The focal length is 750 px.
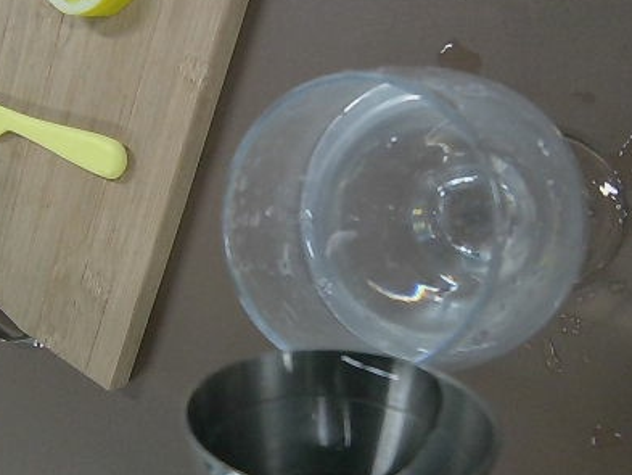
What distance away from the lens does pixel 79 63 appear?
41.7 cm

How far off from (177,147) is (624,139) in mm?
213

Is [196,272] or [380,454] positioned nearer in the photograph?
[380,454]

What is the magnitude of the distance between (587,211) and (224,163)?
18.1cm

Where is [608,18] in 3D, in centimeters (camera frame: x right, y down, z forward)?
(11.8, -8.9, 31.1)

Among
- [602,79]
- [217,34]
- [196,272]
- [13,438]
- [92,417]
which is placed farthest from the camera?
[13,438]

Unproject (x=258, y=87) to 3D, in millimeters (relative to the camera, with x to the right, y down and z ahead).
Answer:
(-30, -78, 385)

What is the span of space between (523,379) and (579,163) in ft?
0.314

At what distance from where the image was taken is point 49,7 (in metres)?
0.426

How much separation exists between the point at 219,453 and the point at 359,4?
0.253 meters

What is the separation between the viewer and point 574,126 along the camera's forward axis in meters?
0.320

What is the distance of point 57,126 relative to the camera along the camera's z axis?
1.372ft

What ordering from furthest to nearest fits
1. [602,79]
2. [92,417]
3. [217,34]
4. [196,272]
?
[92,417] > [196,272] > [217,34] > [602,79]

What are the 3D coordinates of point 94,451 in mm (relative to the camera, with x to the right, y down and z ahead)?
(-135, 130, 450)

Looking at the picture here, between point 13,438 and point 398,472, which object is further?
point 13,438

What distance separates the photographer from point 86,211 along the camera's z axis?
0.422 metres

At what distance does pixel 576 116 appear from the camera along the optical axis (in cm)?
31.9

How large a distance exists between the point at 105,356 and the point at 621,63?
301 millimetres

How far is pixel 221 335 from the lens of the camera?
0.404 meters

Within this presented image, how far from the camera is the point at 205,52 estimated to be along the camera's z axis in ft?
1.248

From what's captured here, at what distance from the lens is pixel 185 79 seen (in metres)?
0.387

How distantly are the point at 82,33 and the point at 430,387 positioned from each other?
326 mm

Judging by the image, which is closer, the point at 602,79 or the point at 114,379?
the point at 602,79
